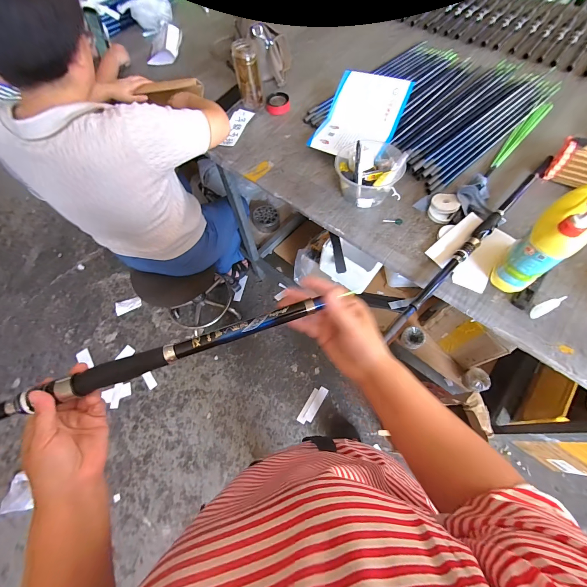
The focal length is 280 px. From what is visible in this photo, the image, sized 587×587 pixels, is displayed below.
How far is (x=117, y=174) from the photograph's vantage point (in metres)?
0.621

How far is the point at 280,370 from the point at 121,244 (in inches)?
33.99

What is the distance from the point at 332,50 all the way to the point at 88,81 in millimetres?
902

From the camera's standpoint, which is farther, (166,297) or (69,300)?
(69,300)

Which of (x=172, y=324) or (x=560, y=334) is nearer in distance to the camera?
(x=560, y=334)

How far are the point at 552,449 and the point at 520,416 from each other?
0.170m

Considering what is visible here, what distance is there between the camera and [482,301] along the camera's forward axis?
2.003 feet

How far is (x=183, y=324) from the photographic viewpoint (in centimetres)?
151.6

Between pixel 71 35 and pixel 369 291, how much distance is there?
1.250 m

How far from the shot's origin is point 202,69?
113.2cm

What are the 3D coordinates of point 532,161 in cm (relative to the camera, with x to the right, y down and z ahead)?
(64.2, -35.4, 76.6)

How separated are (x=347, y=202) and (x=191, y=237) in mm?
511

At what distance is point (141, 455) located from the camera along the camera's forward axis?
4.059 ft

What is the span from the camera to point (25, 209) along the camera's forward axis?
6.270 ft

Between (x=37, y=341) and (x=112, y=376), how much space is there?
1.638m

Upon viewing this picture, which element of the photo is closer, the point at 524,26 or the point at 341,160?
the point at 341,160

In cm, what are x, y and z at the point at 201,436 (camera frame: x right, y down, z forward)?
(-41.0, 63.6, 126.4)

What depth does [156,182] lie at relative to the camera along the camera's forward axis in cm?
70.4

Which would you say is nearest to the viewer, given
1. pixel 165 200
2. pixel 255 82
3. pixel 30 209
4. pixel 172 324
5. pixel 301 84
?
pixel 165 200

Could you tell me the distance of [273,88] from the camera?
99.7 centimetres

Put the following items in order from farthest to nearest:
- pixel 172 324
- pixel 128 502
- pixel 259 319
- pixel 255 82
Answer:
pixel 172 324
pixel 128 502
pixel 255 82
pixel 259 319

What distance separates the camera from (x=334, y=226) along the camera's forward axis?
0.726m

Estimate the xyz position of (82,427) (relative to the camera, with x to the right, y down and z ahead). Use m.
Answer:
(-0.245, 0.156, 0.331)
